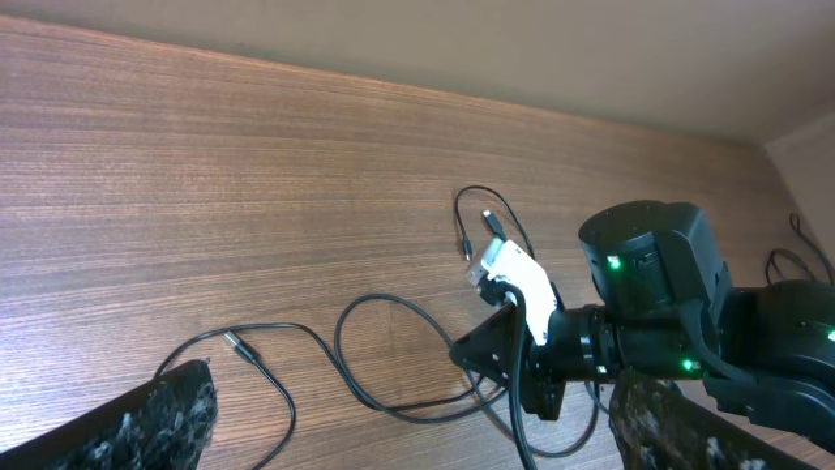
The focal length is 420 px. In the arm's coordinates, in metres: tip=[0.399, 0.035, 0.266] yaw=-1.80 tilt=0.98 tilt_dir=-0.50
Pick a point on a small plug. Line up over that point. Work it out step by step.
Small plug: at (244, 350)
Where the gripper would land: (281, 430)
Error right in the picture ≈ -0.038 m
Error up in the picture ≈ 0.057 m
Picture right, in the arm's axes = (cos(yaw), sin(yaw)) = (cos(-1.80), sin(-1.80)) = (-0.227, -0.974)
Picture up, in the arm's axes = (-sin(yaw), cos(yaw)) = (0.974, -0.227)
Move = error right · picture right + error up · picture up = -0.038 · (-0.227, -0.974) + 0.057 · (0.974, -0.227) = (0.064, 0.024) m
Goal = tip + move = (0.399, 0.035) + (0.064, 0.024) = (0.463, 0.059) m
Length of the move = √(0.064² + 0.024²) = 0.068 m
Lined up before the move (within 0.02 m)? 0.068 ≥ 0.02, so no
